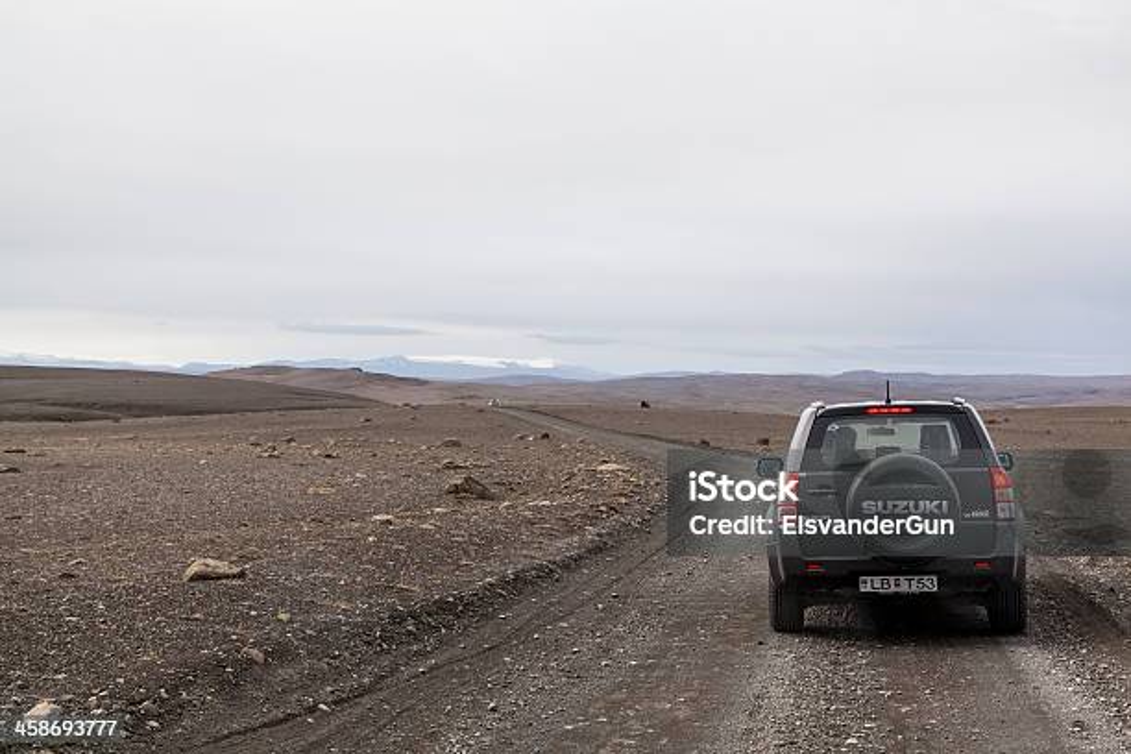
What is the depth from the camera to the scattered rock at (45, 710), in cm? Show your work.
Edge pixels: (24, 714), (61, 712)
Physical size across the line of sight: about 22.4 cm
Apparent size = sqrt((61 - 24)^2 + (714 - 712)^2) = 37 px
Focal length: about 1200 px
Distance from the camera = focal length * physical size / apparent size = 1200 * 22.4 / 37 = 726.5 cm
